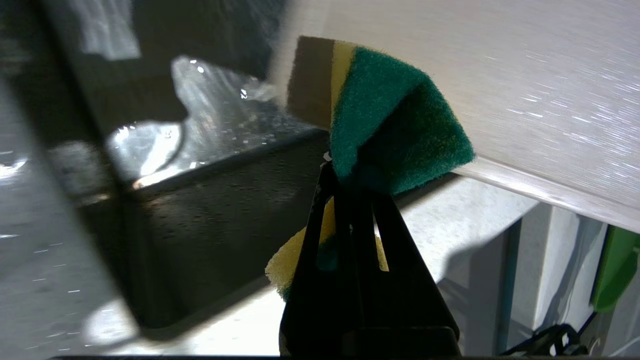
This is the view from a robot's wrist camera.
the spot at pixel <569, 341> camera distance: 565 millimetres
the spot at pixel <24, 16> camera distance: 272 millimetres
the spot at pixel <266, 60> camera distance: 398 millimetres
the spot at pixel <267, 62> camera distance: 398 millimetres
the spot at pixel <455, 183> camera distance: 292 millimetres
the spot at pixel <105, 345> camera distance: 165 millimetres
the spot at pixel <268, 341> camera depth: 216 millimetres
